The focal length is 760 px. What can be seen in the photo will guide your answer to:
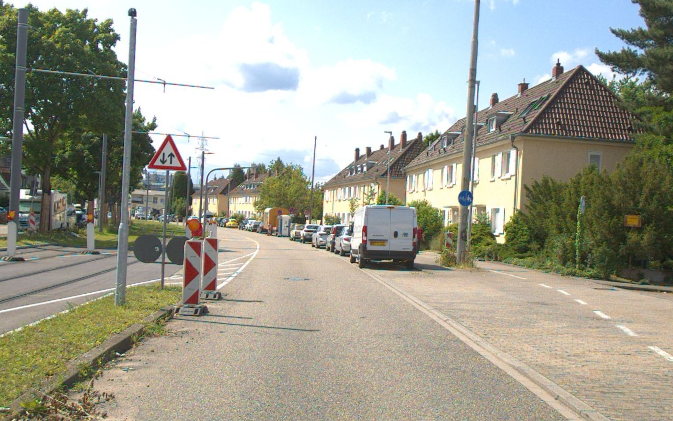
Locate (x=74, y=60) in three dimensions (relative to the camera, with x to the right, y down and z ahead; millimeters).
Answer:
(-13574, -7412, 39615)

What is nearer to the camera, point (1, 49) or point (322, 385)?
point (322, 385)

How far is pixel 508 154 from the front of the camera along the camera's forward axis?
41.5 meters

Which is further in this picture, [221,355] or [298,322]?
[298,322]

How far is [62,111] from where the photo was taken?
4566 centimetres

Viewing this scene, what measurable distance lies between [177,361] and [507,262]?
2624 centimetres

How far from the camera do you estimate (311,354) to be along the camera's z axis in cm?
896

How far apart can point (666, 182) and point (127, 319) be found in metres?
23.0

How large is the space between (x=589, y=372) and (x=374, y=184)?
2771 inches

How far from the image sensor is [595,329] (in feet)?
39.2

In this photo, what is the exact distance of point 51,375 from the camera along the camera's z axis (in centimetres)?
686

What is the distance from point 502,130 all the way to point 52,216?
26810mm

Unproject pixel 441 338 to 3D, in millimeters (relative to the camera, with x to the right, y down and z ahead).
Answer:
(1468, 1697, 10581)

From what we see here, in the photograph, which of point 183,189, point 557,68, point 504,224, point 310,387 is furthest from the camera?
point 557,68

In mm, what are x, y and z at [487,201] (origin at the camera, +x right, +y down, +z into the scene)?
(8682, -474, 43766)

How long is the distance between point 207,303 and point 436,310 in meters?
4.43

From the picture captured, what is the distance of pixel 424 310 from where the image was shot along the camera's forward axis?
14.2 m

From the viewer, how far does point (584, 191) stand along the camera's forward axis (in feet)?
97.0

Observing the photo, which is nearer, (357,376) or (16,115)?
(357,376)

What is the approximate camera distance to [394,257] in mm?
27387

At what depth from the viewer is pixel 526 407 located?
6.53m

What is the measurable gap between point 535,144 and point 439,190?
636 inches

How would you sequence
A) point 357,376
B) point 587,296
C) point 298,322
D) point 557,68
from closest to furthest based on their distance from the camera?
point 357,376, point 298,322, point 587,296, point 557,68
